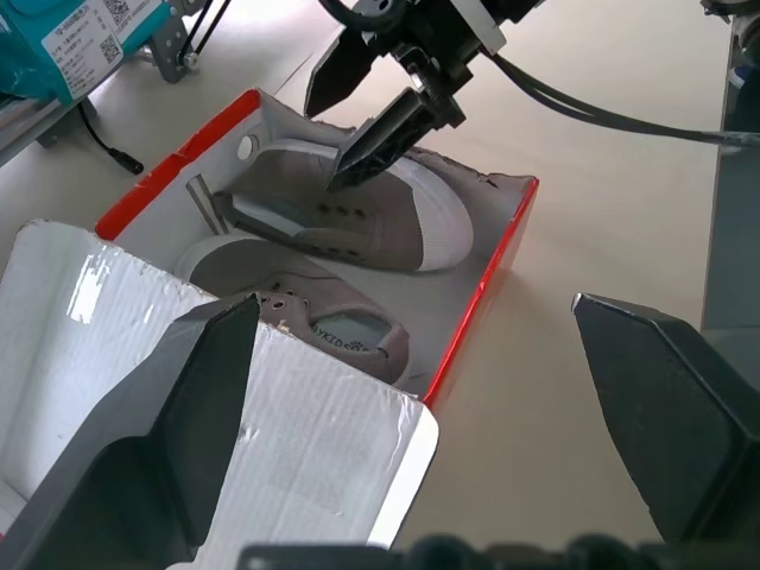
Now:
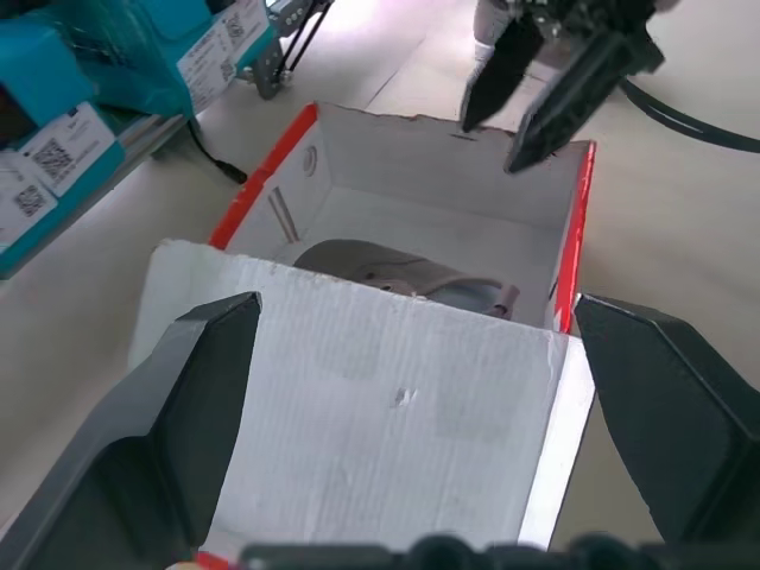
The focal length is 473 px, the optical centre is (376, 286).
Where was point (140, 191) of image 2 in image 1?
[24, 182]
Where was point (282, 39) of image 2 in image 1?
[184, 18]
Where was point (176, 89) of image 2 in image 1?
[45, 70]
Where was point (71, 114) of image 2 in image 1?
out of view
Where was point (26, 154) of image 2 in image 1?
out of view
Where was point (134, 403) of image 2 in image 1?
on the gripper
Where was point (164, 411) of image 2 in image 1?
on the gripper
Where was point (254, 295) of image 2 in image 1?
on the gripper
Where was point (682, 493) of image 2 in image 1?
on the gripper
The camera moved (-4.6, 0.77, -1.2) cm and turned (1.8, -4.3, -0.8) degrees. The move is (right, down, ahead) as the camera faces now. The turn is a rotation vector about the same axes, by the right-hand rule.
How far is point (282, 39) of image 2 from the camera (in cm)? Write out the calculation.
Match in image 1: (184, 18)
Lens distortion: small
Corrected for the turn = (184, 18) rotated by (-1.8, 4.3, 0.8) degrees = (230, 42)
Parallax in x = 230 - 282 = -52 px
Pixels from centre = 230 - 376 = -146 px
Depth = (focal length × move right - pixels from centre × move ahead) / parallax = (473 × (-4.6) - (-146) × (-1.2)) / (-52) = (-2175.8 - 175.2) / (-52) = -2351 / (-52) = 45.2 cm
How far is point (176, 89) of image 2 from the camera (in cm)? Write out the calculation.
Match in image 1: (45, 70)
Lens distortion: small
Corrected for the turn = (45, 70) rotated by (-1.8, 4.3, 0.8) degrees = (102, 93)
Parallax in x = 102 - 176 = -74 px
Pixels from centre = 102 - 376 = -274 px
Depth = (focal length × move right - pixels from centre × move ahead) / parallax = (473 × (-4.6) - (-274) × (-1.2)) / (-74) = (-2175.8 - 328.8) / (-74) = -2504.6 / (-74) = 33.8 cm
